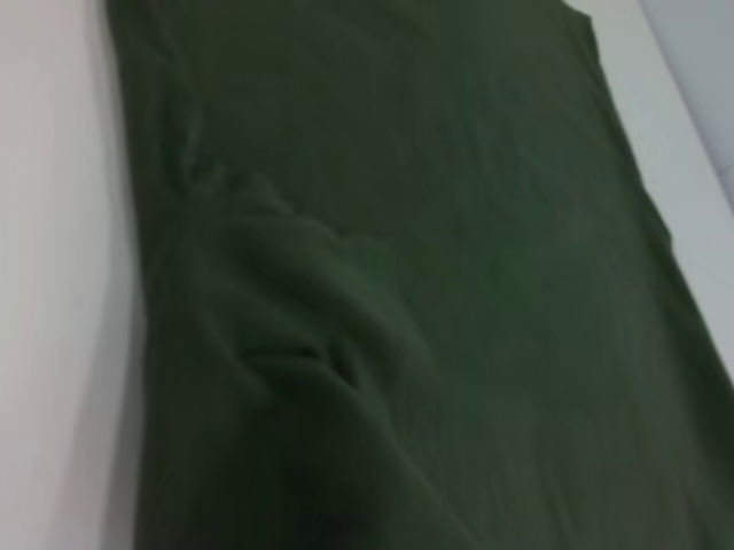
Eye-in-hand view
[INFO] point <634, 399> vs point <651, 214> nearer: point <634, 399>
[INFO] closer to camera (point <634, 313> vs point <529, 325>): point <529, 325>
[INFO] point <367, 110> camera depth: 13.7in
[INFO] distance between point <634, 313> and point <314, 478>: 12.9in
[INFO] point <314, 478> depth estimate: 8.3in
